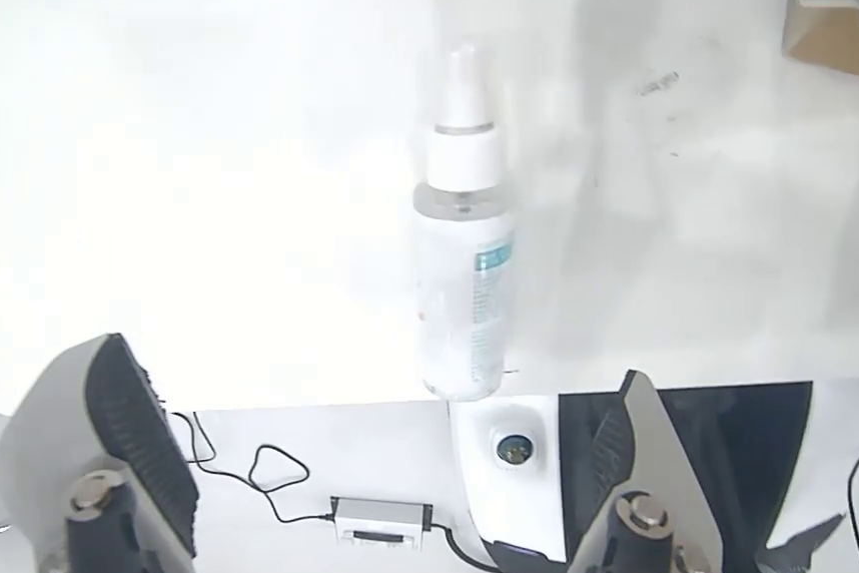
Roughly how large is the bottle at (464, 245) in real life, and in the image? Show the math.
Actual size ≈ 13.6 cm
Endpoints: (456, 49), (471, 400)
Size in the image = sqrt((471 - 456)^2 + (400 - 49)^2) = 351 px
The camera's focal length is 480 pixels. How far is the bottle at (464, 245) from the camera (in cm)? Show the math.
Distance from the camera = focal length * actual size / size in the image = 480 * 13.6 / 351 = 18.6 cm
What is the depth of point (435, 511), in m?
1.330
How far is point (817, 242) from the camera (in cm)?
19.4
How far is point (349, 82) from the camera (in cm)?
17.9
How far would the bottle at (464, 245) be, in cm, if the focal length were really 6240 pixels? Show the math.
Distance from the camera = focal length * actual size / size in the image = 6240 * 13.6 / 351 = 241.8 cm
